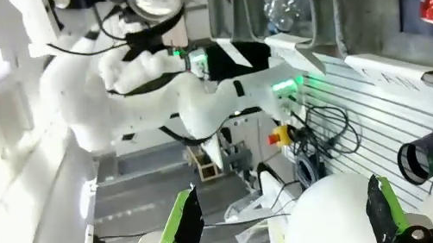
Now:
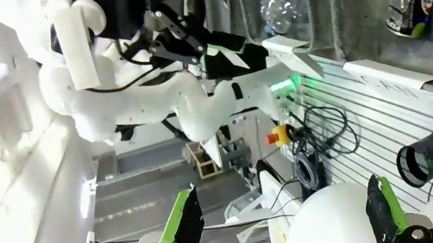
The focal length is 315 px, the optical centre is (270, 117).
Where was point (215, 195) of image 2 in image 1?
[215, 197]
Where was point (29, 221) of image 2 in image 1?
[29, 219]
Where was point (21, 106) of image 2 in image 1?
[23, 105]
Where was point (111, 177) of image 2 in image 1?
[112, 179]
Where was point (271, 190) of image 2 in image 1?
[271, 191]
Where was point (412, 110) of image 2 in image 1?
[413, 109]
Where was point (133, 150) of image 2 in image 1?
[134, 152]
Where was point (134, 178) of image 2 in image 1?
[134, 180]
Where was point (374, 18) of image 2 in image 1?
[376, 13]
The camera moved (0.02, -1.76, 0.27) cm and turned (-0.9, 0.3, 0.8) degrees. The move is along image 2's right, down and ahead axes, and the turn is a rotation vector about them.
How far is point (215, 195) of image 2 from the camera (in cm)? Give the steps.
In image 1: (215, 197)
Lens distortion: small
With the camera's turn undone = (215, 197) rotated by (0.9, -0.3, -0.8) degrees = (215, 193)
Parallax in y = 193 - 195 = -2 px, too small to triangulate
Depth: about 457.1 cm
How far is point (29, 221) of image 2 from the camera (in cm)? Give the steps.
In image 1: (29, 219)
Lens distortion: too large to triangulate
Depth: about 205.9 cm
